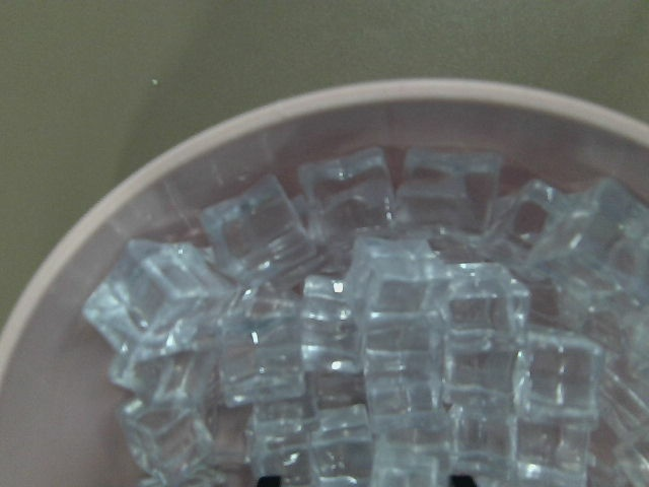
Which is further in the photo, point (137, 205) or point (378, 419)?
point (378, 419)

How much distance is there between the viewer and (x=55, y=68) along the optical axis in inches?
7.40

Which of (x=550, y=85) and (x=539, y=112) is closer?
(x=539, y=112)

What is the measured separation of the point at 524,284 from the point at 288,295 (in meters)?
0.072

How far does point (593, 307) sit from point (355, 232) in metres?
0.071

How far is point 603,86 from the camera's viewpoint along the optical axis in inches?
7.02

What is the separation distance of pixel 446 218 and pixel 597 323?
5.2 cm

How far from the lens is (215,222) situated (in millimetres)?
135

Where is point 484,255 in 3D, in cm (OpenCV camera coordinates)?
(4.8, 0.4, 14.1)

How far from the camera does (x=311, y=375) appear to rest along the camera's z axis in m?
0.146

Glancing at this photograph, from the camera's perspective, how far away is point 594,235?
0.408 feet

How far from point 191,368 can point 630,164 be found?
133 mm

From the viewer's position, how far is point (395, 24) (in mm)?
178

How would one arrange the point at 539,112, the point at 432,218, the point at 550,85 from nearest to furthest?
the point at 539,112, the point at 432,218, the point at 550,85

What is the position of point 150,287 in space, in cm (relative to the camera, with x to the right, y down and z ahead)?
(-4.8, 1.2, 12.8)

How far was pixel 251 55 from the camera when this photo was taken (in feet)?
0.600

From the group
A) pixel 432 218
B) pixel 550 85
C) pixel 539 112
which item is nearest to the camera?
pixel 539 112

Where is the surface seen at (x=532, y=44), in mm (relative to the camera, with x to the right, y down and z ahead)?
(78, -75, 177)

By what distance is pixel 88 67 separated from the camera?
18.7 centimetres

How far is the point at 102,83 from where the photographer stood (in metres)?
0.188

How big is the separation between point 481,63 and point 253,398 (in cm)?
14.6

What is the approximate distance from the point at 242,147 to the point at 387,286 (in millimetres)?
57

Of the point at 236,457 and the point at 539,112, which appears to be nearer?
the point at 539,112
